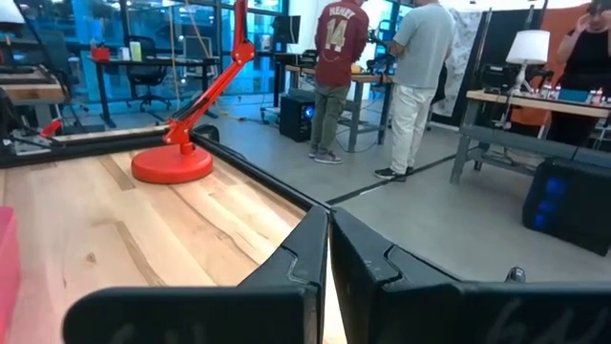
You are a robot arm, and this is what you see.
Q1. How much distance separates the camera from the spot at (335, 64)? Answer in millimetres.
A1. 2357 mm

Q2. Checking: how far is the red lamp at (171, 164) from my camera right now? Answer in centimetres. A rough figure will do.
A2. 57 cm

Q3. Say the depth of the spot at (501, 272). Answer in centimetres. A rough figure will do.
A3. 155 cm

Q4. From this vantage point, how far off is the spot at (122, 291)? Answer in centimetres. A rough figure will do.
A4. 4 cm

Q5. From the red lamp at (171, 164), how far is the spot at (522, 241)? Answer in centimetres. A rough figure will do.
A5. 204 cm

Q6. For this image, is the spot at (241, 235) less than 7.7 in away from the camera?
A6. nope

